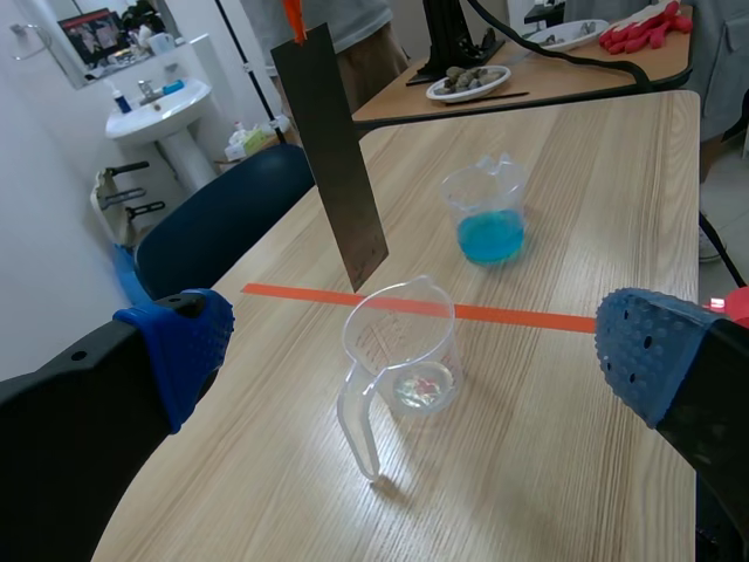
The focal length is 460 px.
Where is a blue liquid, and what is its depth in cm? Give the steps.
Pixel: (489, 237)
Opposite edges: (459, 242), (523, 233)
Size in pixels = √((523 - 459)² + (242 - 233)²) = 65 px
Real size ≈ 7.1 cm
Depth = focal length · real size / size in pixels = 460 · 7.1 / 65 = 50.2 cm
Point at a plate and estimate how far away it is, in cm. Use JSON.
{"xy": [480, 93], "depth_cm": 92.4}
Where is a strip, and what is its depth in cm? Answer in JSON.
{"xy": [565, 322], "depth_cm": 42.7}
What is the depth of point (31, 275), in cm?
133.7
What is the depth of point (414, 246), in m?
0.60
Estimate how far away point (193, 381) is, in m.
0.10
